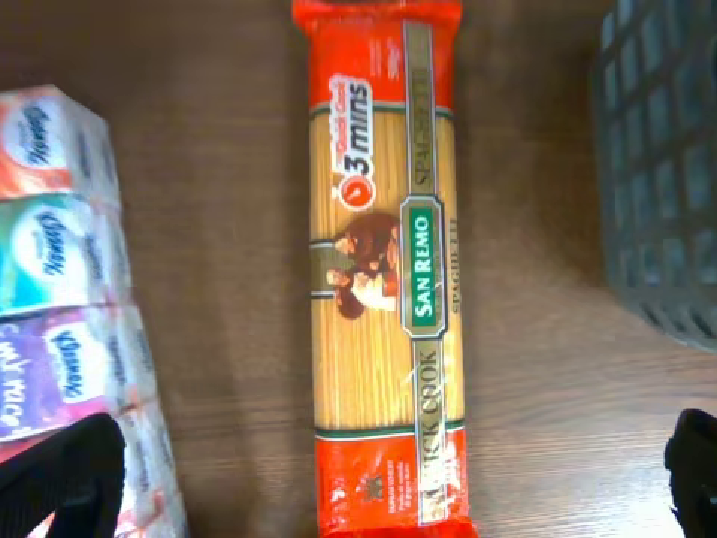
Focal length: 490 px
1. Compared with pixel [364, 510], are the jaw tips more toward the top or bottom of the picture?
Top
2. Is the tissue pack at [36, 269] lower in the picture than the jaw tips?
No
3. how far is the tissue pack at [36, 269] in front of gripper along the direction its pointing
Around 0.128 m
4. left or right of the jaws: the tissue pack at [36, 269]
Left
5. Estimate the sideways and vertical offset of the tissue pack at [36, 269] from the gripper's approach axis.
Left: 0.179 m, down: 0.025 m
